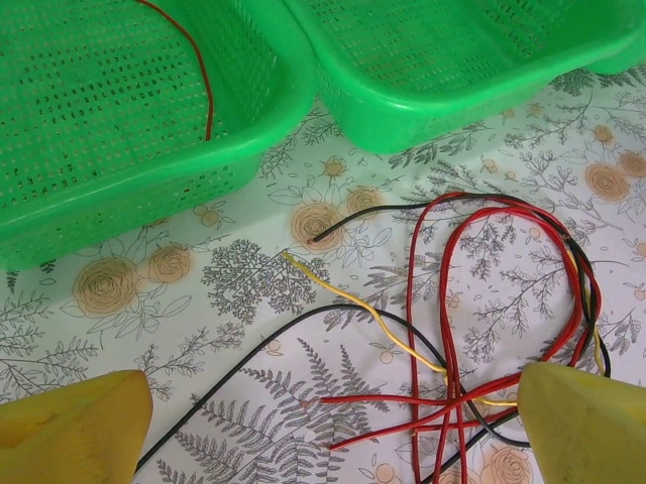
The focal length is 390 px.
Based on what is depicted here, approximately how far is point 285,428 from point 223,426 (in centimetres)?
3.6

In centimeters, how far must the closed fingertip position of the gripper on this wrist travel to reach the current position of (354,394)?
16.4

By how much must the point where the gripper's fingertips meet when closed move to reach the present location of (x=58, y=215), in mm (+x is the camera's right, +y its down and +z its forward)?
(-120, -46, 78)

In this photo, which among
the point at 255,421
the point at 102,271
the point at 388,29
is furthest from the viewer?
the point at 388,29

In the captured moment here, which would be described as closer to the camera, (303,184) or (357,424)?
(357,424)

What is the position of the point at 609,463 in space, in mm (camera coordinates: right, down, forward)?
(47, 37, 65)

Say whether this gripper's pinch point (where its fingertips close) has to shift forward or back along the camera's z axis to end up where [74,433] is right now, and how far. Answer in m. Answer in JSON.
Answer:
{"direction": "back", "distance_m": 0.025}

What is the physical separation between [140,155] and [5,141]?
96mm

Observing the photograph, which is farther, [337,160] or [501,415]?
[337,160]

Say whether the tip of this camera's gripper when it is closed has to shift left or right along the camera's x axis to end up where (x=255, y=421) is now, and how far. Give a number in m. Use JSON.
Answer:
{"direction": "left", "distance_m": 0.044}

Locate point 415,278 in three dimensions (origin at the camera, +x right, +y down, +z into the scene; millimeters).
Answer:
(64, 26, 283)

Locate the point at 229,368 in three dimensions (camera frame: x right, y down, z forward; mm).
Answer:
(-60, 78, 243)

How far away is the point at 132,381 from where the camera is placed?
0.088 m

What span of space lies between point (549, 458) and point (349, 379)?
0.174 metres

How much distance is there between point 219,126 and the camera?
12.31 inches

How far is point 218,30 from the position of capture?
0.305m

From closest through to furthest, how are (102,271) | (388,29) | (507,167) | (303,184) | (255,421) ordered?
(255,421) < (102,271) < (303,184) < (507,167) < (388,29)

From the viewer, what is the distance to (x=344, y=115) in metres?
0.291

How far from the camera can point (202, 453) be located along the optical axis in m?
0.223

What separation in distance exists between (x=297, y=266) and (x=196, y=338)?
0.081 meters

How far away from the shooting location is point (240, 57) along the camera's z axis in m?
0.286

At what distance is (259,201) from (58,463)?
238 mm

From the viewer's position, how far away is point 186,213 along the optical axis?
28.3 centimetres

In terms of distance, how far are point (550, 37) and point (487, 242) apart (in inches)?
7.90

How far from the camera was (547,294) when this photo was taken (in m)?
0.289

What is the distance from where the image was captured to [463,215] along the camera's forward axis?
31.0cm

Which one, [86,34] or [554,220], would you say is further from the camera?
[86,34]
